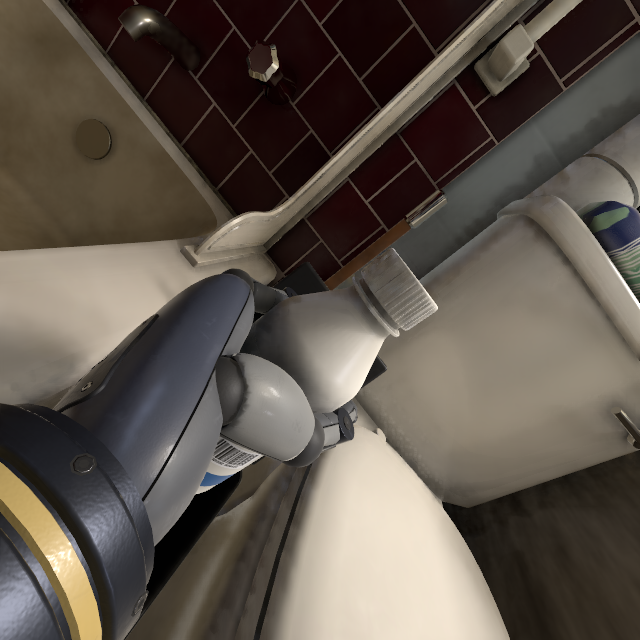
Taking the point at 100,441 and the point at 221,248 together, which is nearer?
the point at 100,441

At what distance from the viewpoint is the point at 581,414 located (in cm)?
45.3

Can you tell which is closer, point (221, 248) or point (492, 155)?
point (221, 248)

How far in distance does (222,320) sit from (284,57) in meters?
0.655

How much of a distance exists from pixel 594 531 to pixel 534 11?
2.658 feet

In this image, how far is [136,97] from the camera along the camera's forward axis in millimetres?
619

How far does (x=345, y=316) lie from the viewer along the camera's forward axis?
5.35 inches

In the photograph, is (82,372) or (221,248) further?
(221,248)

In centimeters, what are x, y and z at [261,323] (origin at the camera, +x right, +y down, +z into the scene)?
(-2.8, 0.2, 14.9)

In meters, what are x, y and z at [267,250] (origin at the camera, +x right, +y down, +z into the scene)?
(-0.114, -0.151, 0.664)

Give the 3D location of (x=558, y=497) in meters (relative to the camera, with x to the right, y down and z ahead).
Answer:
(0.429, 0.319, 0.551)

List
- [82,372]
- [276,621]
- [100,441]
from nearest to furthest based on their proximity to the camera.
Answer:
[100,441], [276,621], [82,372]

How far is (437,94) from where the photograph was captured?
1.724ft

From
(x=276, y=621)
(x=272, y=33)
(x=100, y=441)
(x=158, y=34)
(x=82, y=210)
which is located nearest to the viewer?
(x=100, y=441)

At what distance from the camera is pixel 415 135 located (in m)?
0.548

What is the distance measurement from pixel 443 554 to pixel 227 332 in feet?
1.338

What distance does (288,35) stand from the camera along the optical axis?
1.786 ft

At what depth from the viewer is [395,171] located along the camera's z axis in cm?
57.1

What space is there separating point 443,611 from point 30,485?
38.3 centimetres

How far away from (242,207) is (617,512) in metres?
0.845

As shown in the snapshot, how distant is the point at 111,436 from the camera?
0.217ft

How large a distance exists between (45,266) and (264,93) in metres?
0.515

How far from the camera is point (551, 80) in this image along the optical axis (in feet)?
1.606
